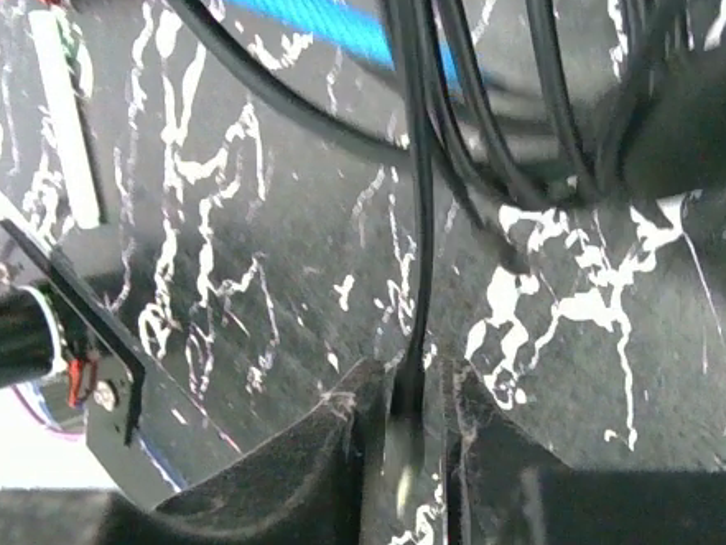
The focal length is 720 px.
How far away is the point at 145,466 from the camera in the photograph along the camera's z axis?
478mm

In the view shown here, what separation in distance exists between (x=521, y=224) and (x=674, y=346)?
64 mm

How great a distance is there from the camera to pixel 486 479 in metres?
0.079

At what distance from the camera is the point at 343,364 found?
0.317 m

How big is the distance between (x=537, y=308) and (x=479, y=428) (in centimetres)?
14.7

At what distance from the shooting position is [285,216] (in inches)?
12.80

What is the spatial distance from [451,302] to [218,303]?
0.155 m

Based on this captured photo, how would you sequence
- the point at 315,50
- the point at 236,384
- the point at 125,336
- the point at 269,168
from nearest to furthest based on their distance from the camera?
the point at 315,50 < the point at 269,168 < the point at 236,384 < the point at 125,336

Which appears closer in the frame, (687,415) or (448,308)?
(687,415)

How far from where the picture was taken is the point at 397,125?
10.57 inches

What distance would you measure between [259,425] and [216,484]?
29.8 centimetres

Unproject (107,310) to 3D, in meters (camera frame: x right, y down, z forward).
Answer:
(-0.159, 0.024, 0.470)

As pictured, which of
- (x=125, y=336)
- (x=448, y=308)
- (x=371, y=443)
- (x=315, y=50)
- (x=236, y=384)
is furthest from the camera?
(x=125, y=336)

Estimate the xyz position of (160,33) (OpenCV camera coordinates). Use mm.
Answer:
(-98, -117, 365)

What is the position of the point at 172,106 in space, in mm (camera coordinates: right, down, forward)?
(-94, -83, 370)

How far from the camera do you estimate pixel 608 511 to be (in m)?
0.031

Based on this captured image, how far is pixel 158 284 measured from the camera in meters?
0.418

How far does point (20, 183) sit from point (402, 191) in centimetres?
35.4

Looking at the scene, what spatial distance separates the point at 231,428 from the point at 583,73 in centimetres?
27.2

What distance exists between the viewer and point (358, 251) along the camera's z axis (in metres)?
0.296

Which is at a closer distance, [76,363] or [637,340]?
[637,340]

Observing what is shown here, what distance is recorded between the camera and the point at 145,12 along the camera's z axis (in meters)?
0.370
